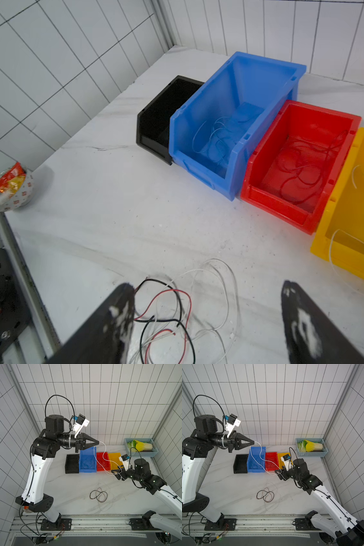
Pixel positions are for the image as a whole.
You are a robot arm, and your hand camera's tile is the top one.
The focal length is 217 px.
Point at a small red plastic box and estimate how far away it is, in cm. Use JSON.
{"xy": [276, 204], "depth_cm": 33.3}
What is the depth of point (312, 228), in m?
0.306
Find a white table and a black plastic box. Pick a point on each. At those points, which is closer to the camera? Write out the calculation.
White table: pixel (125, 217), depth: about 44.4 cm
Black plastic box: pixel (155, 120), depth: about 51.8 cm
Compare the depths: 44.4 < 51.8
Closer: white table
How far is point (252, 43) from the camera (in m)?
0.609
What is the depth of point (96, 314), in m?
0.071
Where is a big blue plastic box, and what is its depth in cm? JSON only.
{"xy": [195, 164], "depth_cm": 39.9}
